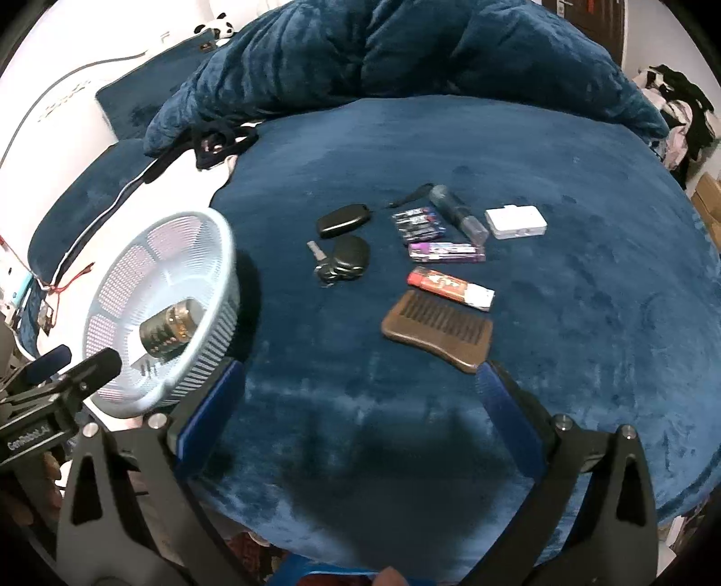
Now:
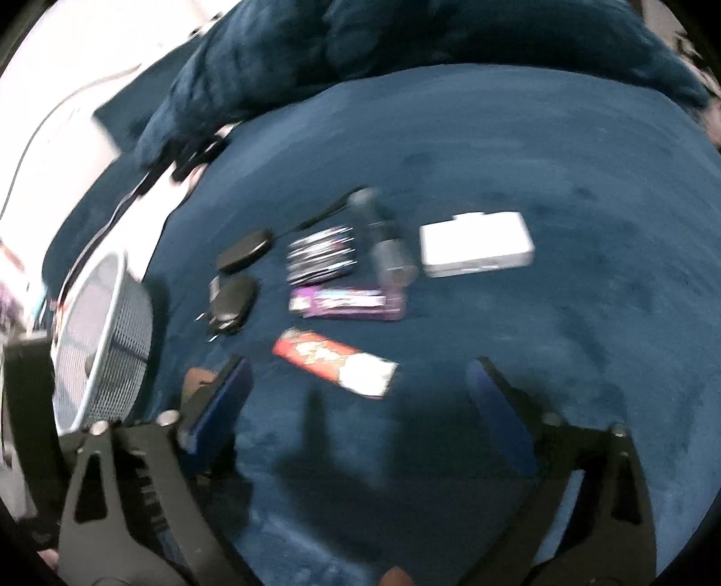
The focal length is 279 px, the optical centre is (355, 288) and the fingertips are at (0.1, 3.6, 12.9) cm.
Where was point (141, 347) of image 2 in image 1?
[234, 302]
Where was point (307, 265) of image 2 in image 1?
[413, 229]
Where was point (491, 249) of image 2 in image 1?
[528, 224]
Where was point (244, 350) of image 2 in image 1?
[375, 288]
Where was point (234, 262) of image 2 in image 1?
[338, 227]
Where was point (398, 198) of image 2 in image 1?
[460, 193]
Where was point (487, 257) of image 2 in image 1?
[527, 228]
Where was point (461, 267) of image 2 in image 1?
[513, 233]
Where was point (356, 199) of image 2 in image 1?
[434, 190]
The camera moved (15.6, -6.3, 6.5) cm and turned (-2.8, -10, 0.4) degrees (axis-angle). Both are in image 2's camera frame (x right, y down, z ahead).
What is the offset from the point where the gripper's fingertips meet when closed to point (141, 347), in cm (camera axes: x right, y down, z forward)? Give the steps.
In image 1: (234, 302)
Lens distortion: too large to triangulate
Depth by eye ≈ 23.0 cm
Right of the camera ≈ -23.2 cm
Down from the camera ≈ 6.4 cm
Offset = (right, down, depth) − fingertips = (-23.2, 6.4, 23.0) − (0.1, 3.6, 12.9) = (-23.3, 2.8, 10.1) cm
Between the fingers? no
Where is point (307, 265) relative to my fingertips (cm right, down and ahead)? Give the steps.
In image 1: (413, 229)
Lens distortion: small
Corrected for the turn = (413, 229) rotated by (2.8, 10, -0.4) degrees = (467, 210)
Shift in x = 467 − 307 = 160 px
Pixels from centre = 467 − 355 = 112 px
Depth = (focal length × move right − pixels from centre × move ahead) ÷ shift = (279 × 15.6 − 112 × 6.5) ÷ 160 = (4352.4 − 728) ÷ 160 = 3624.4 ÷ 160 = 22.7 cm
Right of the camera = (x − centre x) × depth ÷ focal length = (307 − 355) × 22.7 ÷ 279 = -3.9 cm
Down from the camera = (y − centre y) × depth ÷ focal length = (265 − 288) × 22.7 ÷ 279 = -1.9 cm
Offset = (right, down, depth) − fingertips = (-3.9, -1.9, 22.7) − (0.1, 3.6, 12.9) = (-4.0, -5.5, 9.8) cm
Between the fingers? no
